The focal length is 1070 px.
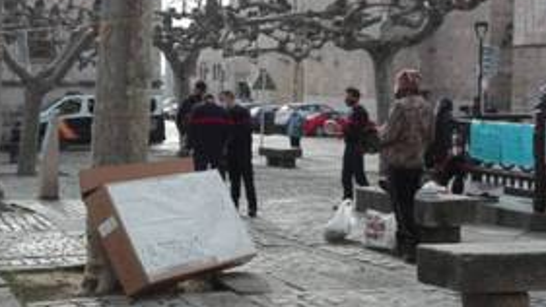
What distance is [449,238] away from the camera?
10.9 m

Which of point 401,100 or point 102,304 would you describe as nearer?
point 102,304

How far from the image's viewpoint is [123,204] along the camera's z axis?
26.9 feet

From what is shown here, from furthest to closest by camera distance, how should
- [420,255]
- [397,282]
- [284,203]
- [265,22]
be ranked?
[265,22], [284,203], [397,282], [420,255]

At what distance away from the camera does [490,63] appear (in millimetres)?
32583

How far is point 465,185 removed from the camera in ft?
53.3

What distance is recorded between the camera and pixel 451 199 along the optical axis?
417 inches

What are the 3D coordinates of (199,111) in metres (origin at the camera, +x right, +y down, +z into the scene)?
(-1.02, -0.58, 14.68)

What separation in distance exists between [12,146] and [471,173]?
1876 cm

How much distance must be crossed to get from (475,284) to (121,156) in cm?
330

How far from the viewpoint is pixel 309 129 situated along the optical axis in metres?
47.8

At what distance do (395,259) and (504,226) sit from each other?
3.43 m

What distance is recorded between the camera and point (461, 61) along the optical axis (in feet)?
175

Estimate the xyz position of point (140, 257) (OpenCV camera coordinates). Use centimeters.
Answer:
(-100, 79, 807)

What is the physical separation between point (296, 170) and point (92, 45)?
18.8 ft

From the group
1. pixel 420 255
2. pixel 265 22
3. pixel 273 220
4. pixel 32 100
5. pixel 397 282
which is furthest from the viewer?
pixel 265 22

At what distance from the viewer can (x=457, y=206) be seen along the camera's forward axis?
10493 millimetres

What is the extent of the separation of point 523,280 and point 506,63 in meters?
47.1

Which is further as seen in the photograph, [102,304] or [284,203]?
[284,203]

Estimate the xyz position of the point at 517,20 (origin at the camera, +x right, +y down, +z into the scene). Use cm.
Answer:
(993, -543, 4446)

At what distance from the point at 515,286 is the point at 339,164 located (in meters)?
21.9

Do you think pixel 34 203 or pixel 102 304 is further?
pixel 34 203

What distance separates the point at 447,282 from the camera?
6805 mm
